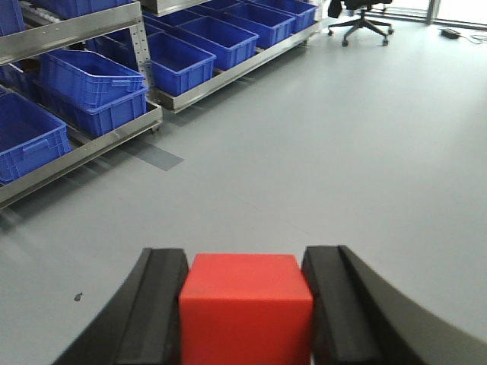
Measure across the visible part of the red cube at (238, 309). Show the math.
Actual span: about 3.3 cm
Endpoints: (179, 309), (312, 309)
Span in pixels = 312 - 179 = 133 px
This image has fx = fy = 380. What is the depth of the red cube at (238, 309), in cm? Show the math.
Depth = focal length * actual span / span in pixels = 380 * 3.3 / 133 = 9.4 cm
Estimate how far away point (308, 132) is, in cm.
218.8
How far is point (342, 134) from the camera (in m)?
2.152
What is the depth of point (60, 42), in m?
1.548
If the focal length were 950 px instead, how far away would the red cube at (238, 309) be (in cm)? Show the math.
Depth = focal length * actual span / span in pixels = 950 * 3.3 / 133 = 23.6 cm
